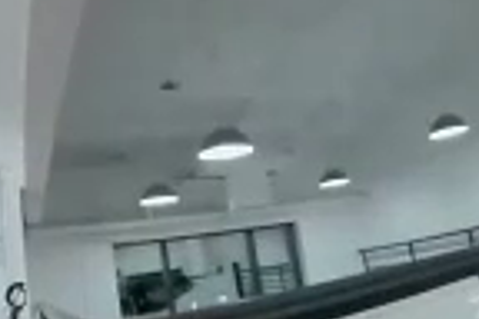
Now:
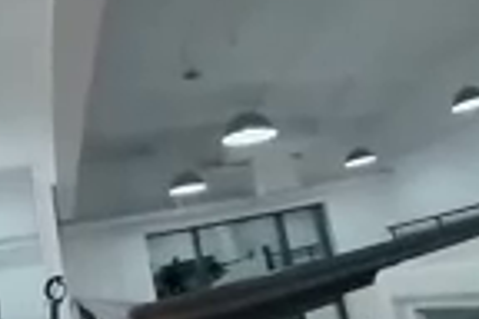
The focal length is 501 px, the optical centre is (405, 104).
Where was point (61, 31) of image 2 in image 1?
[37, 36]
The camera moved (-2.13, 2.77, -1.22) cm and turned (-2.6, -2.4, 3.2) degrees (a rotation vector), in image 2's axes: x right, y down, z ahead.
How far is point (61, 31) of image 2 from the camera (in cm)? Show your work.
In image 1: (37, 36)
Lens distortion: too large to triangulate
Depth by eye ≈ 196.1 cm
